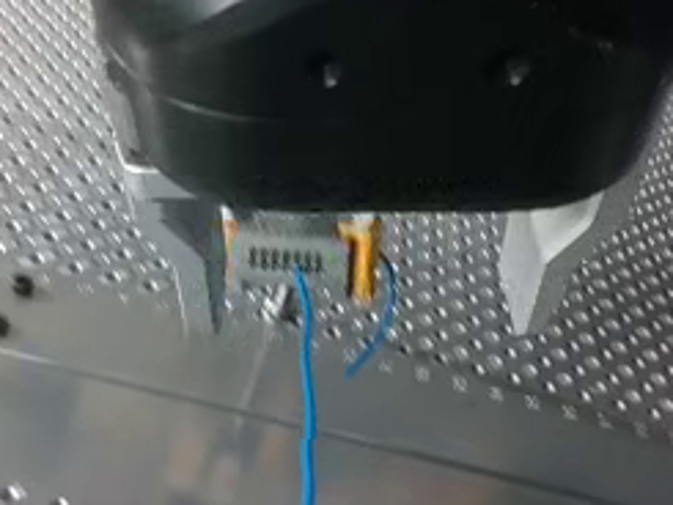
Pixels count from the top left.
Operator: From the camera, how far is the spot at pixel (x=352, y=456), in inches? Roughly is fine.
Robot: around 15 in
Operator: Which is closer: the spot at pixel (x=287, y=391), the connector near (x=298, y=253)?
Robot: the connector near (x=298, y=253)
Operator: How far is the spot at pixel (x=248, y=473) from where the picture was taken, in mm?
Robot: around 356 mm
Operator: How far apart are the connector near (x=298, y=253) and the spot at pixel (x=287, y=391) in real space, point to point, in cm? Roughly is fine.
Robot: around 13 cm
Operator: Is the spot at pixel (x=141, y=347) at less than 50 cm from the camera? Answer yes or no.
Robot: yes
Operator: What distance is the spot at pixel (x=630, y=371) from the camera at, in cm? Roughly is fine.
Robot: around 49 cm
